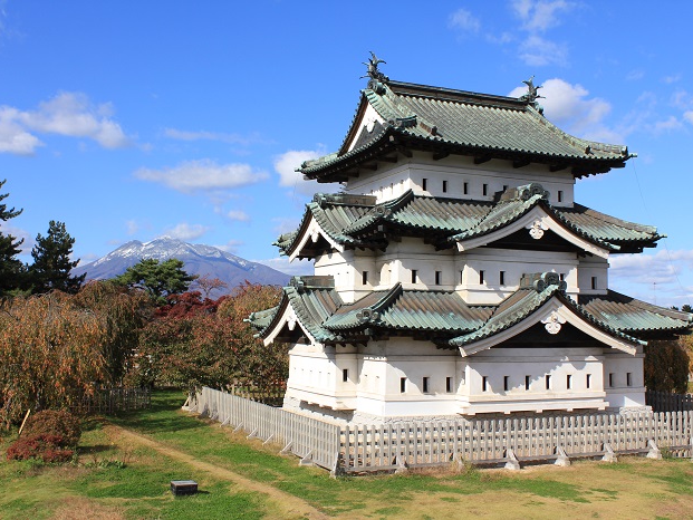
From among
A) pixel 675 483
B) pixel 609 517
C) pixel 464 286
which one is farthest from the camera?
pixel 464 286

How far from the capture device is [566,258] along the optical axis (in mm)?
23918

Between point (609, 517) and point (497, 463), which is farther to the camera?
point (497, 463)

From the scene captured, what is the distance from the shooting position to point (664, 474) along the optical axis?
19.9 m

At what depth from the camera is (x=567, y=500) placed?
16.8 m

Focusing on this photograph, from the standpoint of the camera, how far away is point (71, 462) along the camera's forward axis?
20547 mm

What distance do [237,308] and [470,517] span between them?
2954 centimetres

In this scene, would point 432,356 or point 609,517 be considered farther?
point 432,356

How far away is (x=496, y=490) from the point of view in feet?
57.8

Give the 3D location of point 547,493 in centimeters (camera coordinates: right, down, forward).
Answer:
(492, 573, 1732)

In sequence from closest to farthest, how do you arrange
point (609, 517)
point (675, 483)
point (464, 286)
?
point (609, 517) → point (675, 483) → point (464, 286)

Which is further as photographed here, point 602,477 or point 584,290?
point 584,290

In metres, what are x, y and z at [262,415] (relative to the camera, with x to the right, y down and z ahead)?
(-2.91, 5.41, 24.34)

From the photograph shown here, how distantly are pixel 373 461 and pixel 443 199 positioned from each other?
31.1 feet

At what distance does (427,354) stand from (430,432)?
3050mm

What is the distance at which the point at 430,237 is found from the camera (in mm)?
22511

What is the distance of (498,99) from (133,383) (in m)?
23.3

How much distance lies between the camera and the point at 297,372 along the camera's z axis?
26375mm

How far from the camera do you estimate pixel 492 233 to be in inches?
861

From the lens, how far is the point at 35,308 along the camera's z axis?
25435 millimetres

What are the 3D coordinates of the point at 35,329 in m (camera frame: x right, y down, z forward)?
(-10.98, 2.46, 24.55)

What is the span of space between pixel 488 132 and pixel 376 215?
666cm

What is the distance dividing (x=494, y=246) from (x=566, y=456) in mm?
6794
